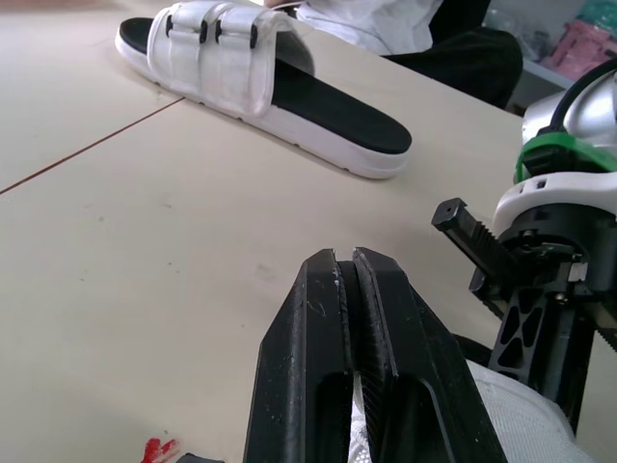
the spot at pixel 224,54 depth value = 10.9 inches
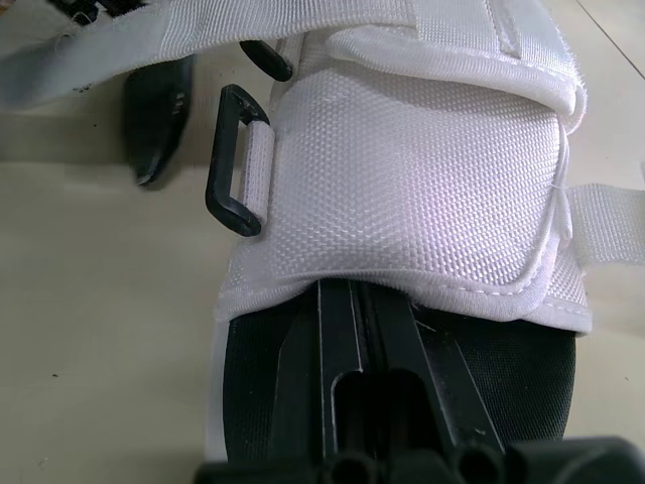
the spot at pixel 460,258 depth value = 3.0 inches
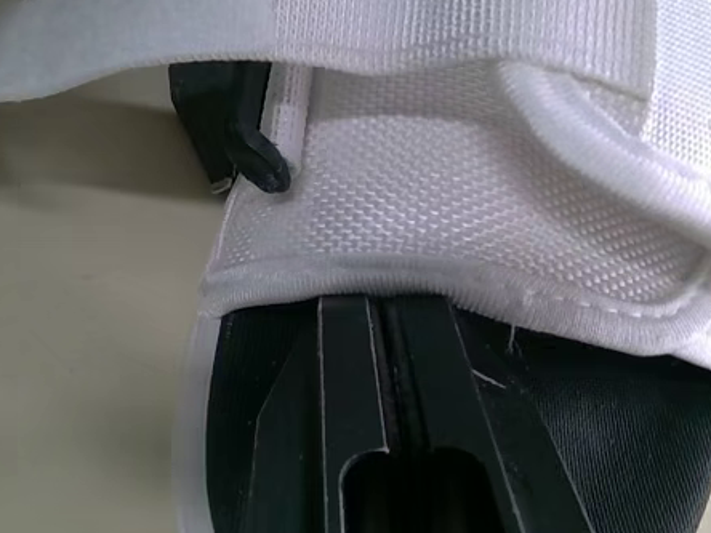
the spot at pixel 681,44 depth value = 3.3 inches
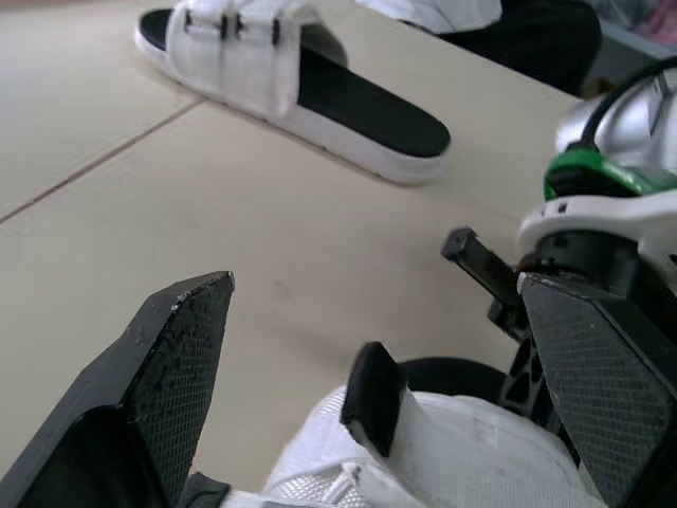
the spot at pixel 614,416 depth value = 2.7 inches
